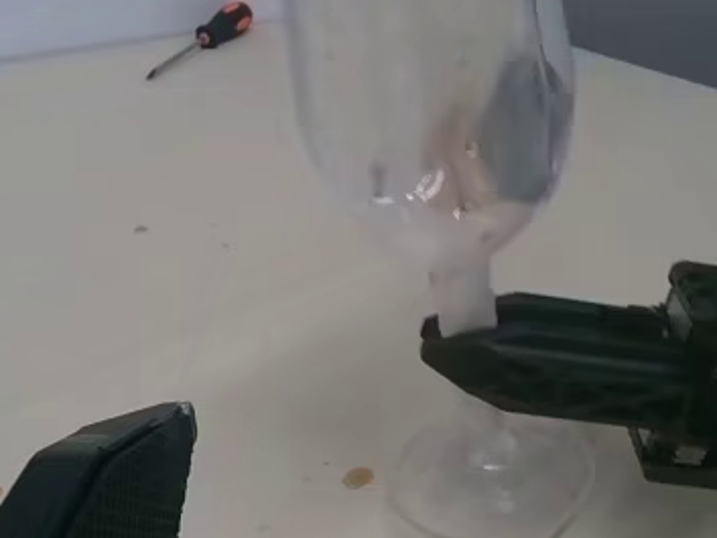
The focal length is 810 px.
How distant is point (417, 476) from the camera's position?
0.912ft

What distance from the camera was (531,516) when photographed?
0.263m

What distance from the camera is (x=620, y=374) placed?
8.45 inches

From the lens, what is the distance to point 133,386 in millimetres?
314

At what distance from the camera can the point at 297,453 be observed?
28.5 cm

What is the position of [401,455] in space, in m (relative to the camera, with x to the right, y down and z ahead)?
(0.015, 0.068, 0.286)

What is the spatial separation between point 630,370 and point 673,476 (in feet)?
0.157

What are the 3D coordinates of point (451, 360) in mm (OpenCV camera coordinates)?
(26, 26, 222)

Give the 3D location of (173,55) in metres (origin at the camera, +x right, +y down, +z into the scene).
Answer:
(-0.150, -0.173, 0.681)

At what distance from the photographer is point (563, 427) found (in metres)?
0.300

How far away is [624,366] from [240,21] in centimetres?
60.3

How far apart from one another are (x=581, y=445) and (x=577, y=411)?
0.080 metres

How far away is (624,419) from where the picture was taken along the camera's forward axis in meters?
0.220

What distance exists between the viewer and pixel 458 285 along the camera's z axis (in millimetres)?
215

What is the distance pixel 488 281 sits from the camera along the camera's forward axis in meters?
0.218
